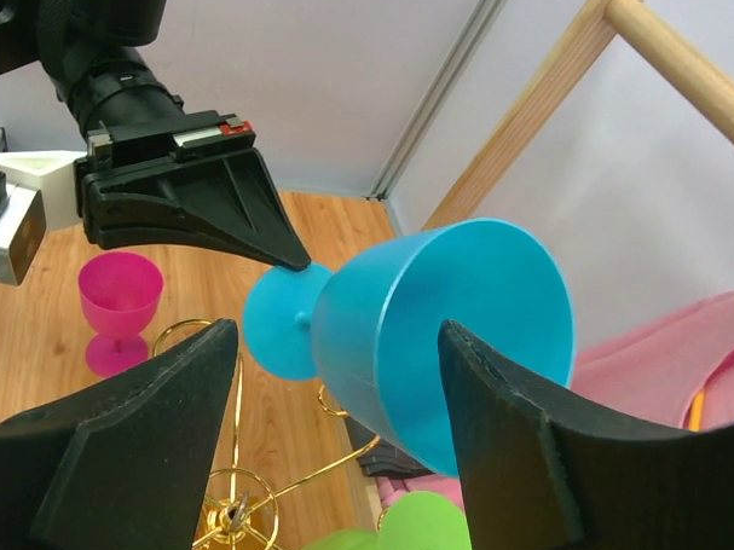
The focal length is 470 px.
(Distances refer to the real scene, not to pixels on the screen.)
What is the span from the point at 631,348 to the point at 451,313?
0.423 metres

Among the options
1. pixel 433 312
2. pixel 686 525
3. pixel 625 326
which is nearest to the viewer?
pixel 686 525

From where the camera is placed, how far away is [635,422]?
0.239ft

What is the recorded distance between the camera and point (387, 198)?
109.4 cm

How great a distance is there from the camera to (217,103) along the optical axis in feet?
2.697

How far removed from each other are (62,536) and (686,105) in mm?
668

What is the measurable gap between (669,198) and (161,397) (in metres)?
0.617

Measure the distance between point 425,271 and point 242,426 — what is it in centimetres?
51.9

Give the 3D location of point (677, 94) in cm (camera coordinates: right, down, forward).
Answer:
(36.1, -21.0, 54.8)

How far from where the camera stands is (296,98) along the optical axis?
33.81 inches

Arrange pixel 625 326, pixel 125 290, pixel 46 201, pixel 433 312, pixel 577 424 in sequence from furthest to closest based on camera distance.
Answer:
pixel 625 326 > pixel 125 290 > pixel 46 201 > pixel 433 312 > pixel 577 424

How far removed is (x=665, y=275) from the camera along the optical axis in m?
0.553

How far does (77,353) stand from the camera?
59.5 cm

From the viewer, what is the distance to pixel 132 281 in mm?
537

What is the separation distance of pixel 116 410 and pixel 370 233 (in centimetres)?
90.8

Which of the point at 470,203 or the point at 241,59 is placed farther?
the point at 241,59

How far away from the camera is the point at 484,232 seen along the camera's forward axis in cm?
16.2

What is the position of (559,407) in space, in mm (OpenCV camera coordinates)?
(33, 23, 81)

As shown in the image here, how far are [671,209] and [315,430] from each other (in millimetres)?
534

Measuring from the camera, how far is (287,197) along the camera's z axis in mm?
941

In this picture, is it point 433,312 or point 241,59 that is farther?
point 241,59

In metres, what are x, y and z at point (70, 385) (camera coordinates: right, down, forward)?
(-0.366, 0.136, 0.569)

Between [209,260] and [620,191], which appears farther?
[209,260]
